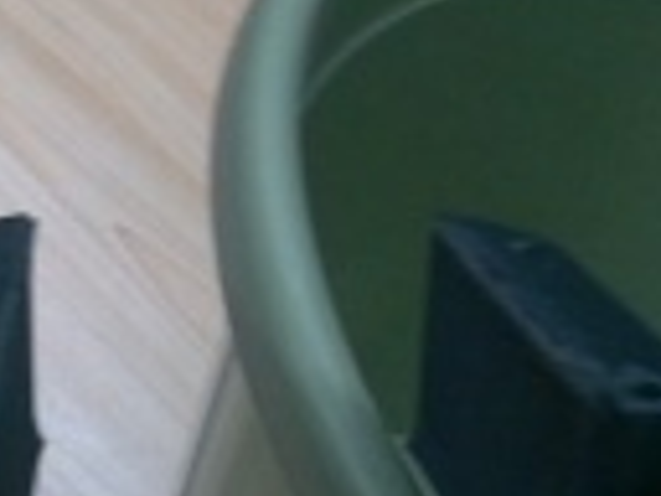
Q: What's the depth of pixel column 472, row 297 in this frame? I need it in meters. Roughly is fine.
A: 0.09 m
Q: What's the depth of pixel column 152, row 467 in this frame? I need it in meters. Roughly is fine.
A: 0.33 m
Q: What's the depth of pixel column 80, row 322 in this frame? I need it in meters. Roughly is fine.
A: 0.35 m
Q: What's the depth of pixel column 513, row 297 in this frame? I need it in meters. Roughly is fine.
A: 0.09 m
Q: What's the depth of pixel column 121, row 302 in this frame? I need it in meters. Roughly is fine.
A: 0.36 m
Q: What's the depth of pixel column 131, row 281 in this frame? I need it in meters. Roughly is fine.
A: 0.36 m
